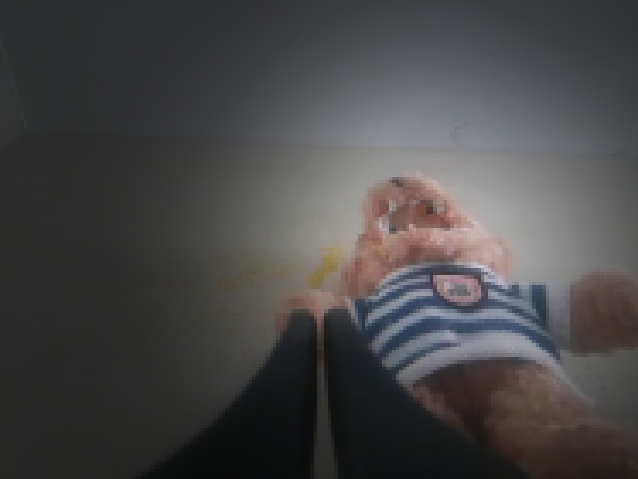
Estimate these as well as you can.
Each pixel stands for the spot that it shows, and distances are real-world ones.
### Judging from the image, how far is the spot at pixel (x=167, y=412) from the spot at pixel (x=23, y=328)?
14.5 centimeters

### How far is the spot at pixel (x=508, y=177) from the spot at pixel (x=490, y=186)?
4.3 centimeters

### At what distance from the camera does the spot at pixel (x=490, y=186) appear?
59.9 centimeters

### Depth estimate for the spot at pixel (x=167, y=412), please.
31.8 centimeters

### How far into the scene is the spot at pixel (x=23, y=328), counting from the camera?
37.6 centimeters

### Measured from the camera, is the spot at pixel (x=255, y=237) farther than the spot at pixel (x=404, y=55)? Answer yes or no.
no

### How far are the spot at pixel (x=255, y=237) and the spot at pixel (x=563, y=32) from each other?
43.0 centimeters

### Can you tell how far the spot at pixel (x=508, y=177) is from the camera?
62.4 centimeters

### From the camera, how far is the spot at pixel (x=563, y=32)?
57.7 centimeters

